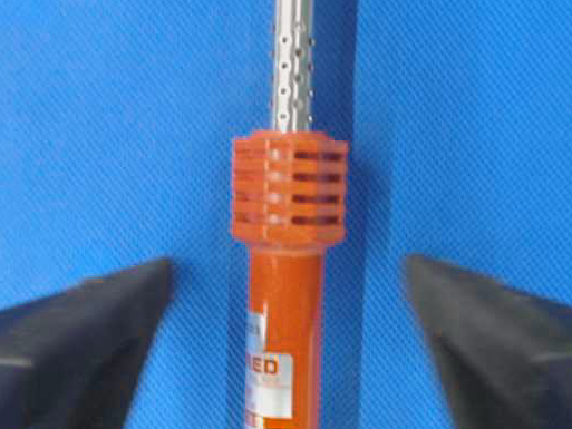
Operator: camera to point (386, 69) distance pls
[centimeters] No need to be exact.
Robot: ~16cm
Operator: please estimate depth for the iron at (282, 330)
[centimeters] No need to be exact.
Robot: ~14cm
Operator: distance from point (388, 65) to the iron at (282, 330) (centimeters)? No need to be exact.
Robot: ~6cm
